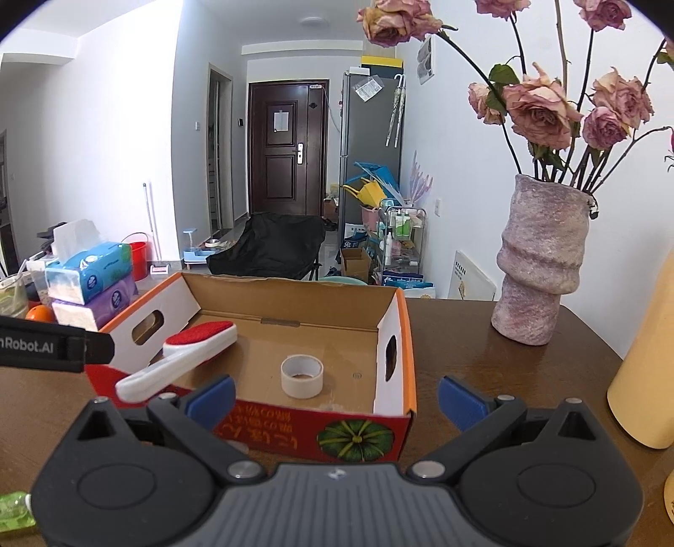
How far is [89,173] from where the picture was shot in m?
2.081

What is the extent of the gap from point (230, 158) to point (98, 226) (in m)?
1.865

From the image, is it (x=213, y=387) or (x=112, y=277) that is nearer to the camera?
(x=213, y=387)

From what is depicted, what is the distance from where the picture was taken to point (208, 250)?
2.705 meters

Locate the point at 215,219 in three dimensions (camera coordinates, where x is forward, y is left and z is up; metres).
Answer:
(3.464, 1.472, 1.006)

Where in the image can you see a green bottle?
(12, 508)

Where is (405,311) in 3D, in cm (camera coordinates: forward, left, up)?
(34.2, -7.5, -0.8)

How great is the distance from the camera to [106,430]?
0.066m

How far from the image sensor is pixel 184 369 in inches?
9.32

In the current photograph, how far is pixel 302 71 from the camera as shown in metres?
3.475

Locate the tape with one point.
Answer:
[300,375]

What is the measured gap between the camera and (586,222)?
309 mm

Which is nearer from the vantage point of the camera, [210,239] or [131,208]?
[131,208]

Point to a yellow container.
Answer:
(648,369)

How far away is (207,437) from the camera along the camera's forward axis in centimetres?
6.5

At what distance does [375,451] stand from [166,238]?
9.194 feet

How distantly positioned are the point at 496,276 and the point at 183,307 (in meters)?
0.979

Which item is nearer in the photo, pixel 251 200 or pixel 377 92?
pixel 377 92

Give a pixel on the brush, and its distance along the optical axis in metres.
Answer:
(189, 349), 0.263 metres

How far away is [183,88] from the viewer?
2030 millimetres

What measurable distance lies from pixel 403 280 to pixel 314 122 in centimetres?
325.2
